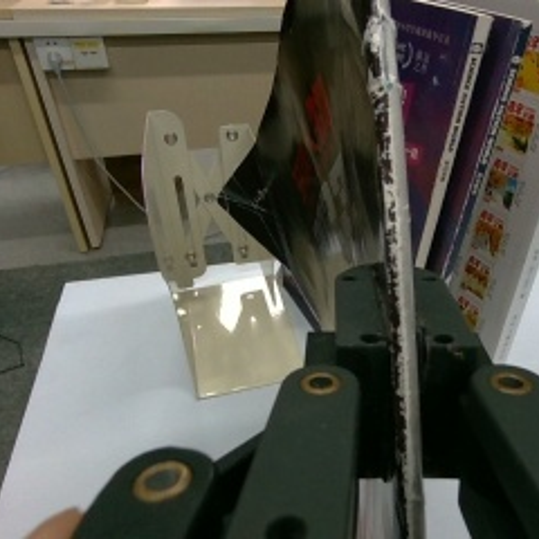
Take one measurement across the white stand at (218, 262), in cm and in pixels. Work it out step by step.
Actual span: about 19.4 cm
Edges: (194, 152), (247, 386)
Span in pixels = sqrt((247 - 194)^2 + (386 - 152)^2) = 240 px
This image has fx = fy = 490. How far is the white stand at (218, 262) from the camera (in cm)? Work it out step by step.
Depth = focal length * actual span / span in pixels = 490 * 19.4 / 240 = 39.6 cm
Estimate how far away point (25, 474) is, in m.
0.309
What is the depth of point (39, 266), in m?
1.602
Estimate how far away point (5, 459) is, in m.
1.034
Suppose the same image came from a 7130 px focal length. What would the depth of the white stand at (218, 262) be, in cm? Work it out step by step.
Depth = focal length * actual span / span in pixels = 7130 * 19.4 / 240 = 576.3 cm
